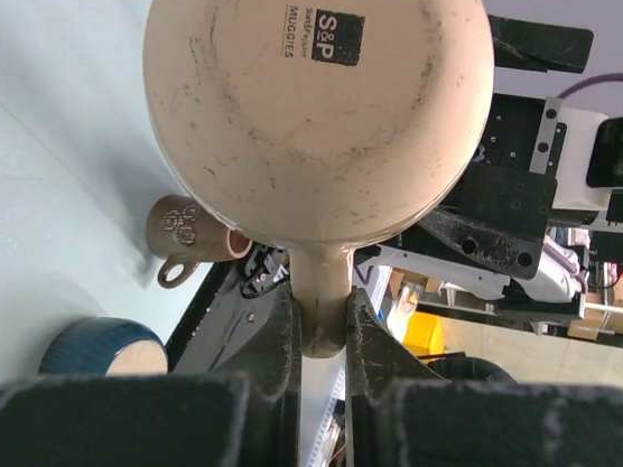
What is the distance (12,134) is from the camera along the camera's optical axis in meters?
0.314

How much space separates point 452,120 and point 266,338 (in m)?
0.065

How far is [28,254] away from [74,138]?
0.316 ft

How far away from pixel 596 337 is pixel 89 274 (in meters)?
3.225

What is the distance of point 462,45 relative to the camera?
0.097m

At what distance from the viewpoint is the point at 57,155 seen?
34.3 centimetres

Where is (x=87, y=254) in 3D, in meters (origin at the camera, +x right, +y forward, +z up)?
(-0.186, 0.373, -0.018)

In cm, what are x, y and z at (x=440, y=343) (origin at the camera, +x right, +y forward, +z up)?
(112.0, 371.4, -95.0)

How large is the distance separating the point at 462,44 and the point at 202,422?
9.6 centimetres

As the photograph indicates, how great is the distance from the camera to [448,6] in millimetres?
97

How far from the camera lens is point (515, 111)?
262mm

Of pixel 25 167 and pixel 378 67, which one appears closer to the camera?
pixel 378 67

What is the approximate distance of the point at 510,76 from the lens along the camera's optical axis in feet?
2.069

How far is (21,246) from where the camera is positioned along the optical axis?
32.6 cm

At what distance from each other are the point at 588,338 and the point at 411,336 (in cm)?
136.2

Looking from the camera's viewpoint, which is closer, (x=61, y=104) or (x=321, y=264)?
(x=321, y=264)

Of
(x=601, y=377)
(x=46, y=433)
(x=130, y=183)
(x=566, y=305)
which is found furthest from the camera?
(x=601, y=377)

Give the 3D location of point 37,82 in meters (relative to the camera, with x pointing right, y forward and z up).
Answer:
(-0.197, 0.325, 0.109)

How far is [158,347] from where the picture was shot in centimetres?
36.9

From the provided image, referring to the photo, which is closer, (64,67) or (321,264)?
(321,264)

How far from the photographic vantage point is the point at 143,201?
0.421m

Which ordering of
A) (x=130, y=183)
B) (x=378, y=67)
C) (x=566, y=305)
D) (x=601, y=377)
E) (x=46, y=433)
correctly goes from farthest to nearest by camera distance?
1. (x=601, y=377)
2. (x=566, y=305)
3. (x=130, y=183)
4. (x=378, y=67)
5. (x=46, y=433)
